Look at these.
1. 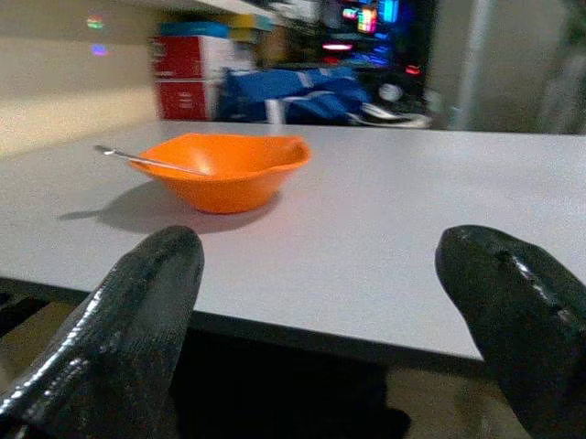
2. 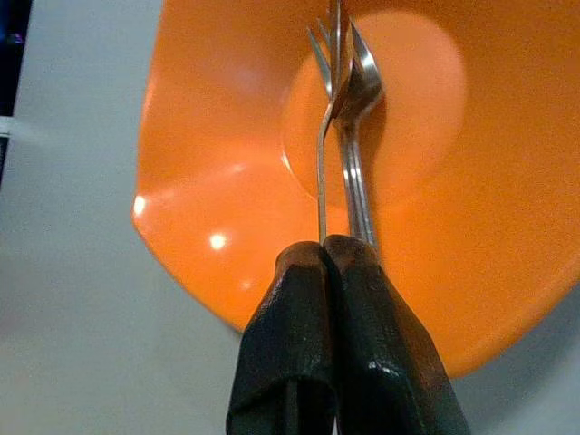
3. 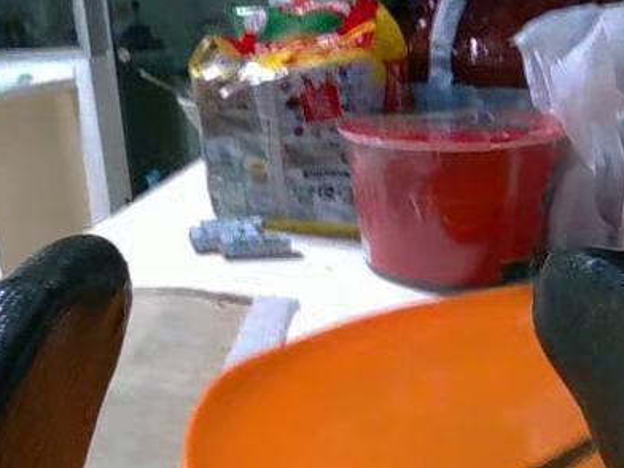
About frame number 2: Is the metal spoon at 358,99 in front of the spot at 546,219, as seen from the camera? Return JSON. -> {"answer": false}
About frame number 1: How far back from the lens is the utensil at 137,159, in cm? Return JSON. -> {"answer_cm": 37.0}
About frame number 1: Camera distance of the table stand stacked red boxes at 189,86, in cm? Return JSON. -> {"answer_cm": 95.5}
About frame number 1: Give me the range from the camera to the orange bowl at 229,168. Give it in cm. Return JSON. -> {"answer_cm": 45.8}
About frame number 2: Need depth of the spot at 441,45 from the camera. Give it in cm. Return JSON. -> {"answer_cm": 13.3}
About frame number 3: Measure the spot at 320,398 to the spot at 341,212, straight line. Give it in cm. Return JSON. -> {"answer_cm": 20.8}
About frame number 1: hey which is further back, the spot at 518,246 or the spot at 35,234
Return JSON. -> {"answer": "spot at 35,234"}
